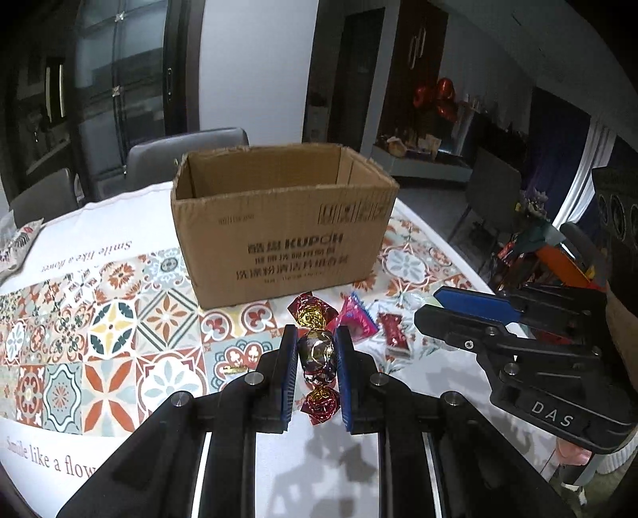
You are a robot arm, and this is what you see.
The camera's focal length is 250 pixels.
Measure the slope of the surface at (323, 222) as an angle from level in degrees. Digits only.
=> 89
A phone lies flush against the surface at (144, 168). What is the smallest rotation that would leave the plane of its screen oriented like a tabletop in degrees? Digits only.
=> 62
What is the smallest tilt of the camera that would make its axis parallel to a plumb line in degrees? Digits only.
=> 49
